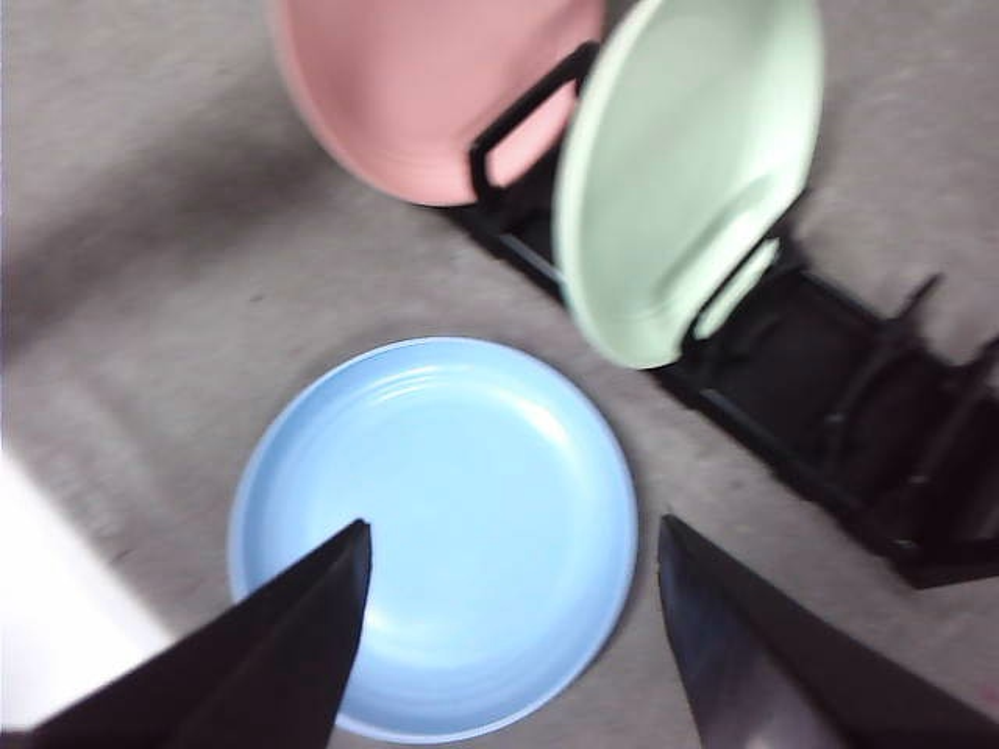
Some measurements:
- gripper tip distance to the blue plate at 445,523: 10.2 inches
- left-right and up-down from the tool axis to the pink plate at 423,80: left: 2.0 inches, then up: 3.2 inches
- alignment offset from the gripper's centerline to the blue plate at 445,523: left: 1.4 inches, then down: 5.5 inches
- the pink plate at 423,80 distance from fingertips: 14.1 inches
